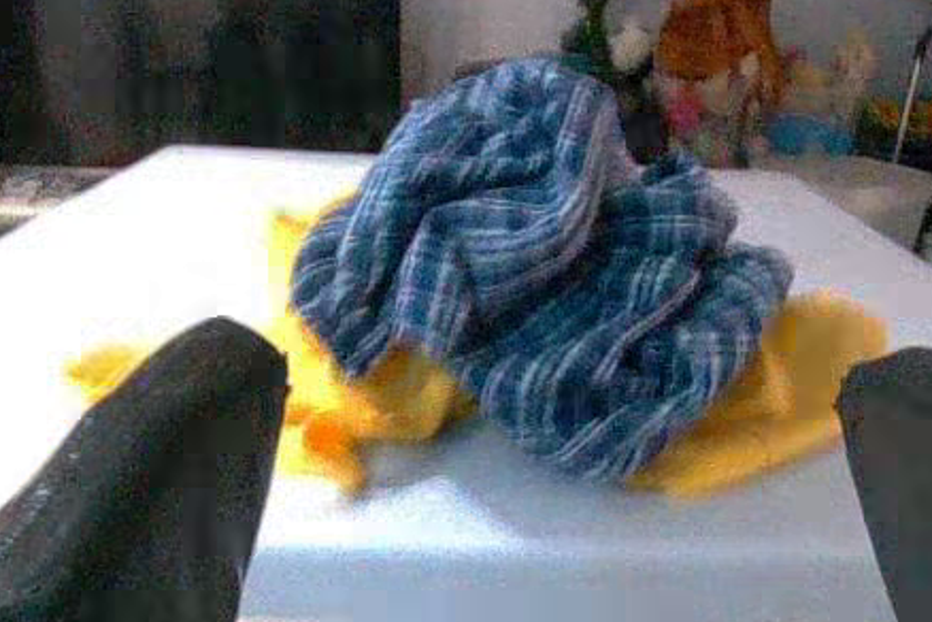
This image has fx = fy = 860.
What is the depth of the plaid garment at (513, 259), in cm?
33.9
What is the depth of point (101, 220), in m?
0.748
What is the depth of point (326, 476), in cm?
36.8
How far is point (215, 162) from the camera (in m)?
0.962
